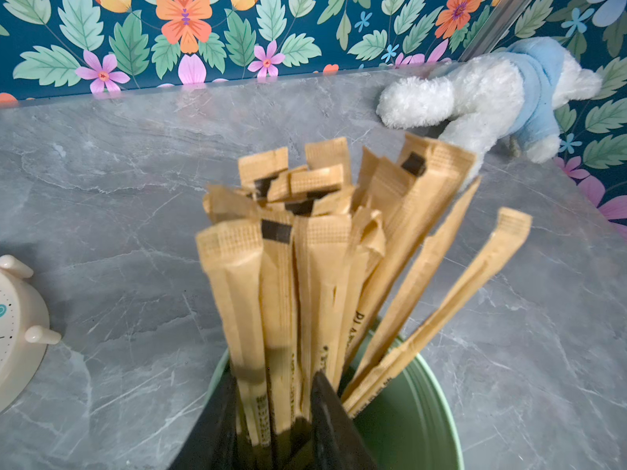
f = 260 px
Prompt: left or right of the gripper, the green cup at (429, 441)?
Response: right

